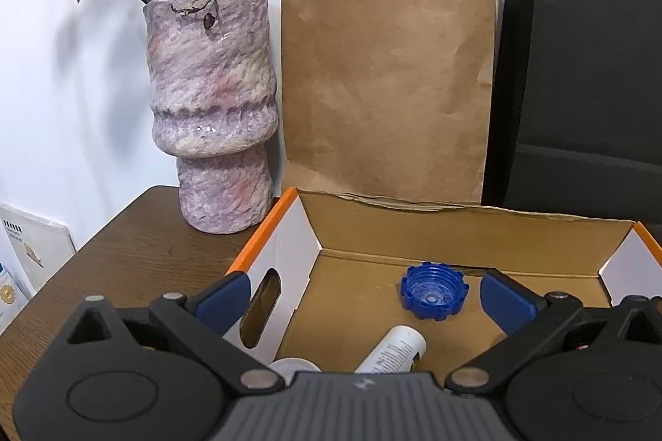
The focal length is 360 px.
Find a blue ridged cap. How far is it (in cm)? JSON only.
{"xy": [434, 292], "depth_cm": 27.0}
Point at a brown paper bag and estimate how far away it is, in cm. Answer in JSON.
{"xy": [388, 85], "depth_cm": 31.3}
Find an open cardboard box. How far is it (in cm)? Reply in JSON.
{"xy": [465, 230], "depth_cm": 30.4}
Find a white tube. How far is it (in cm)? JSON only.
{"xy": [393, 350], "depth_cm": 21.0}
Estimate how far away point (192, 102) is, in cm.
27.6
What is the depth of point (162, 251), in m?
0.325
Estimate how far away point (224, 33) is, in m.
0.266
